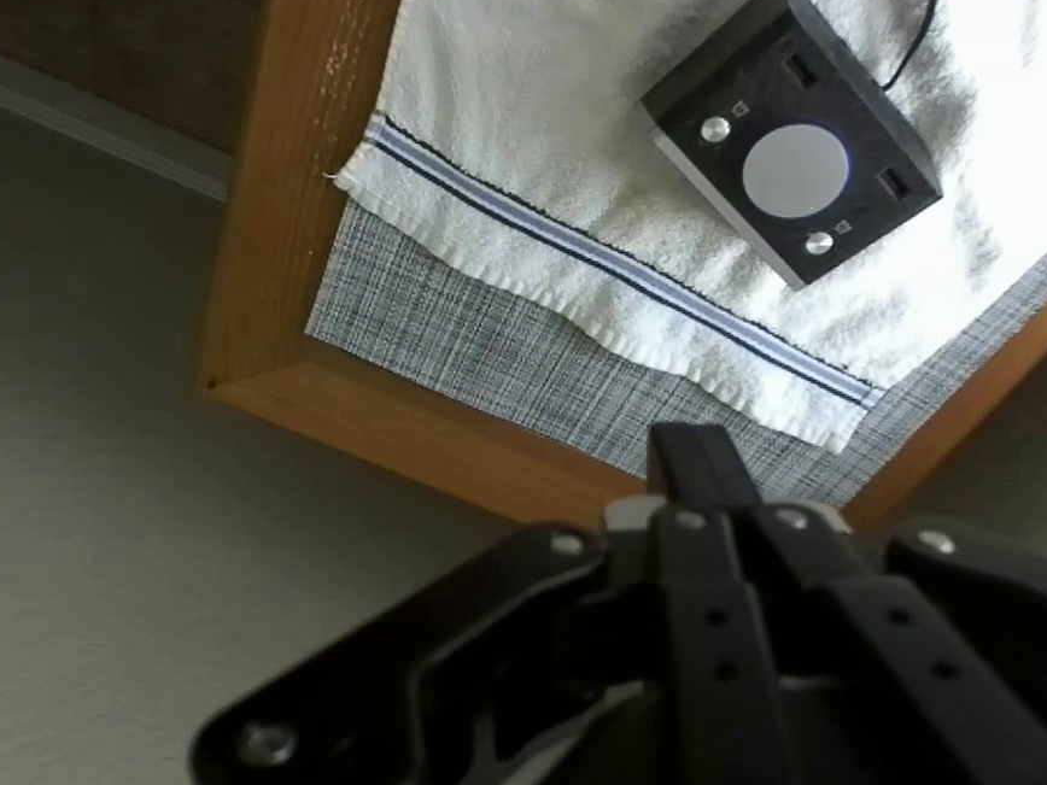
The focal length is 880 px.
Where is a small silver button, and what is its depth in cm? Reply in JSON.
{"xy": [715, 128], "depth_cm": 33.8}
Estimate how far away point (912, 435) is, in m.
0.503
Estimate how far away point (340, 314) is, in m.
0.503
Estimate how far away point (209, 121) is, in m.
1.125
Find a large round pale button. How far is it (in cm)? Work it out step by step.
Pixel: (796, 170)
Edges: (742, 171), (849, 171)
Size in pixels = 849 - 742 = 107 px
Physical size: about 4.0 cm
Distance from the camera = focal length * physical size / size in pixels = 880 * 4.0 / 107 = 32.9 cm
